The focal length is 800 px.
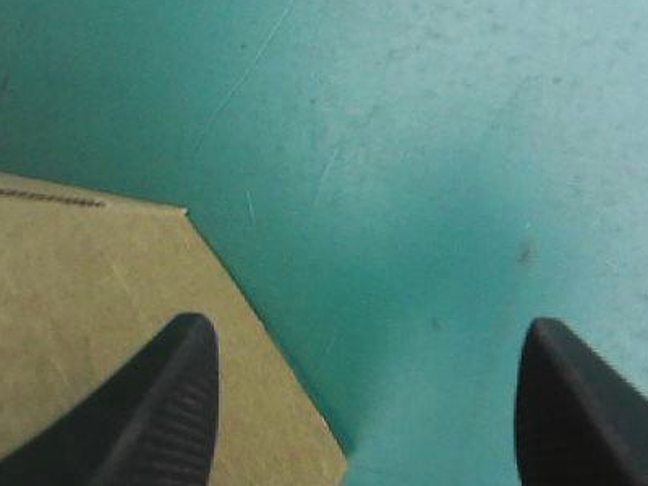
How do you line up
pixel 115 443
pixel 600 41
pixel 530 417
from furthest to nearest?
pixel 600 41 → pixel 530 417 → pixel 115 443

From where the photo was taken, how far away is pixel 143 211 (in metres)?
0.253

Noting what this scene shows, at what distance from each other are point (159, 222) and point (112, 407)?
6.57 inches

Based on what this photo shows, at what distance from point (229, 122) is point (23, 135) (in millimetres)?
75

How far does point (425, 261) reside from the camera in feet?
0.875

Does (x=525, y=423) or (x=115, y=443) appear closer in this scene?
(x=115, y=443)

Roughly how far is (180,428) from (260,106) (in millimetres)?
181

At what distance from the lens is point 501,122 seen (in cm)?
25.8

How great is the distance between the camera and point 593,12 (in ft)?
0.819

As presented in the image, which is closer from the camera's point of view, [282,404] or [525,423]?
[525,423]

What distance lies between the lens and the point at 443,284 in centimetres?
26.6

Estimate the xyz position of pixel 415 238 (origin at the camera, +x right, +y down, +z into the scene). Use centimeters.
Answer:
(3.1, -0.1, 26.7)

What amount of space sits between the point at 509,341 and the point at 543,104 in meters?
0.078

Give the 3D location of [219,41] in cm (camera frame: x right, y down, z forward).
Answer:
(-3.6, -6.9, 27.2)

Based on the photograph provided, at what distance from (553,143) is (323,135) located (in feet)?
0.250

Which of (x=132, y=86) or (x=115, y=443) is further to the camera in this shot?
(x=132, y=86)

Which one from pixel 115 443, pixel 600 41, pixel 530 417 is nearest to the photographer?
pixel 115 443

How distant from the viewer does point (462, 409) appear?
26.9 cm

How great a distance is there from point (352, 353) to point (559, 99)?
10.9cm

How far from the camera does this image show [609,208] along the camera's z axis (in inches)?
10.03

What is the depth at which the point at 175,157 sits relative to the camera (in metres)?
0.278

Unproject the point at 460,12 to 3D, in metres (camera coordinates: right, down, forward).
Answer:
(0.045, -0.076, 0.257)

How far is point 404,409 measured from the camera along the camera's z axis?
0.273 metres
